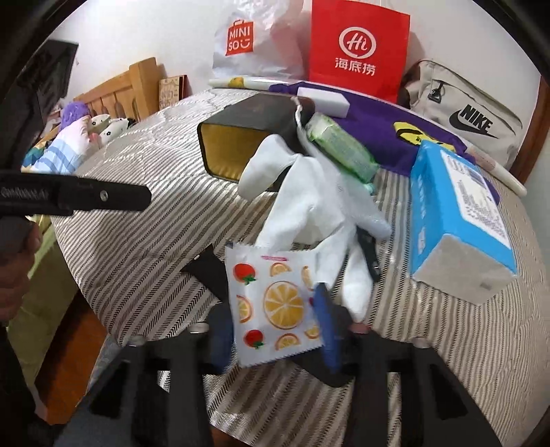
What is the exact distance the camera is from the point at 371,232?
0.153 metres

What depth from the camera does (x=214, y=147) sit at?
0.181 meters

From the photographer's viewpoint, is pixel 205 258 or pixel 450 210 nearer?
pixel 450 210

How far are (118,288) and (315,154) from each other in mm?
186

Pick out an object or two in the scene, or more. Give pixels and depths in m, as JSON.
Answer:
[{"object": "striped bed", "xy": [172, 215], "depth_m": 0.178}, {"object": "dark green box", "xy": [248, 137], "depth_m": 0.159}, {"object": "green wipes pack", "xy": [340, 147], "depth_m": 0.173}, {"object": "fruit-print packet", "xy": [275, 299], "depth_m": 0.088}, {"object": "blue carton", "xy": [457, 206], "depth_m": 0.111}]

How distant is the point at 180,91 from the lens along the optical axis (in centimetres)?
66.6

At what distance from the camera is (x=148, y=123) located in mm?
337

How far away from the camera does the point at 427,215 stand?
13.5 cm

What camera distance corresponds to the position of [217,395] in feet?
0.308

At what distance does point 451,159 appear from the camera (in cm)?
15.5

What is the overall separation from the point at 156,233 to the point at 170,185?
6.7cm

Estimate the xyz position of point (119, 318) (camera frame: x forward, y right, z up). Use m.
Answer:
(0.115, -0.119, -0.063)

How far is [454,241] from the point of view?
97mm

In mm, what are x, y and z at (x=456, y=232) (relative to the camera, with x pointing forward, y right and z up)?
(97, 110, 1)

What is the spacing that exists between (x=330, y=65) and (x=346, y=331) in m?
0.548

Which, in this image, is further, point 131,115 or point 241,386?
point 131,115

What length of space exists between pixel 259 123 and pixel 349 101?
0.305 meters

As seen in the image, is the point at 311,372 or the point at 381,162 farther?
the point at 381,162
